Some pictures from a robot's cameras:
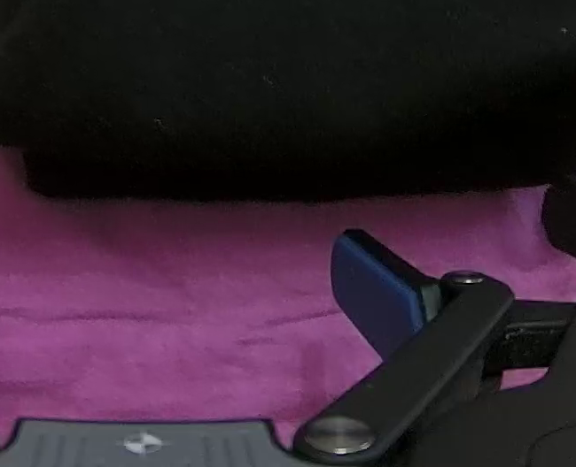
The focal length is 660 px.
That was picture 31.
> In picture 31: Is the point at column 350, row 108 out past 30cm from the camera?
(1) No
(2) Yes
(1) No
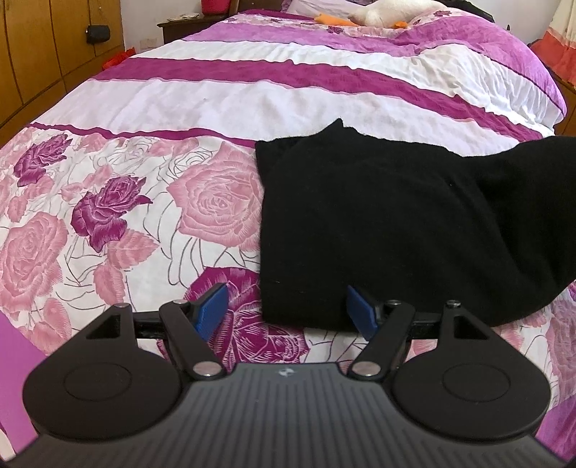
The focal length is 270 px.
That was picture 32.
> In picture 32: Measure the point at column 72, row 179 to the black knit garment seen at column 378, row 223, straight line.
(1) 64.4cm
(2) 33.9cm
(2) 33.9cm
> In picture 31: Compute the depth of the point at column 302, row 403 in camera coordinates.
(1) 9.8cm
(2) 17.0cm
(2) 17.0cm
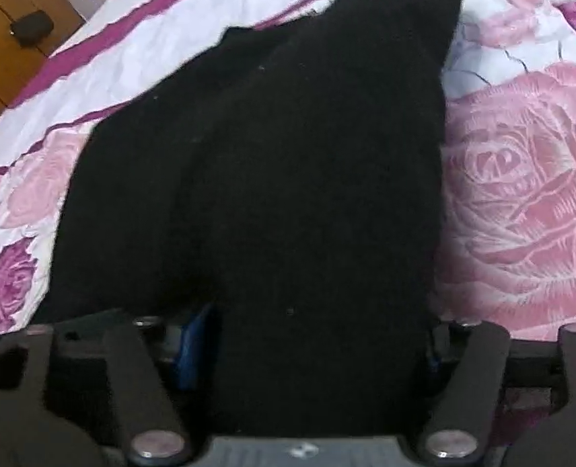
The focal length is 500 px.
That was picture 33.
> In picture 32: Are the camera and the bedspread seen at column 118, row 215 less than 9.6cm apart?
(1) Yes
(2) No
(2) No
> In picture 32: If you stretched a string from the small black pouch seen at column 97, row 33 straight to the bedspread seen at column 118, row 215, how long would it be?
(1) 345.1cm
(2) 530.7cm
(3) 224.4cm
(3) 224.4cm
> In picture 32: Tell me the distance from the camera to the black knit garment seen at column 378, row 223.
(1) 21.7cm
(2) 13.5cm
(1) 21.7cm
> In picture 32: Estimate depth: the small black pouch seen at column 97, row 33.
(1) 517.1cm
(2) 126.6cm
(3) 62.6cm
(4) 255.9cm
(2) 126.6cm
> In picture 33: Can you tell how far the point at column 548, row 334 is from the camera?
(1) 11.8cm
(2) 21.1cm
(1) 11.8cm
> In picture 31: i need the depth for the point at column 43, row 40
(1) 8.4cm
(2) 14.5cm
(2) 14.5cm
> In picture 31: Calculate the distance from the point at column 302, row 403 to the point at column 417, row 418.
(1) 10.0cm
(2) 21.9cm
(1) 10.0cm
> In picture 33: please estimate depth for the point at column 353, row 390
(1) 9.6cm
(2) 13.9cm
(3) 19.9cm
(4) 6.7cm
(1) 9.6cm
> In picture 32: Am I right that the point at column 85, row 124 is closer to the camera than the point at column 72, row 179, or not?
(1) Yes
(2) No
(2) No
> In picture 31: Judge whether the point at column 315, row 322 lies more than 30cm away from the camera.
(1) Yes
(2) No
(2) No
